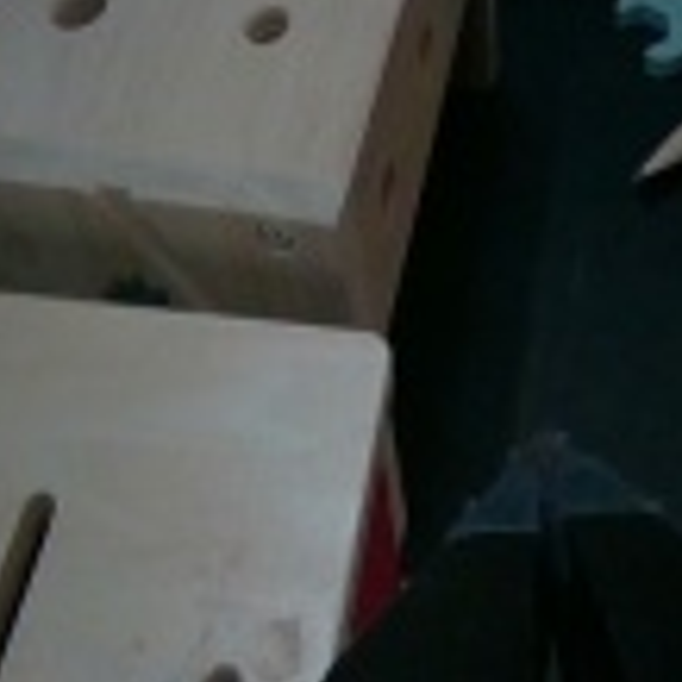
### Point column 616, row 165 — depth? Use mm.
Point column 616, row 165 sits about 316 mm away.

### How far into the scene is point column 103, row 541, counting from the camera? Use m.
About 0.194 m from the camera.

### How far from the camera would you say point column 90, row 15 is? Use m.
Roughly 0.251 m from the viewpoint.

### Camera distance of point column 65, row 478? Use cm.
I'd say 20.2 cm.

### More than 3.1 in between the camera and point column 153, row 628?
yep

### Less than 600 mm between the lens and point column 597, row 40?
yep

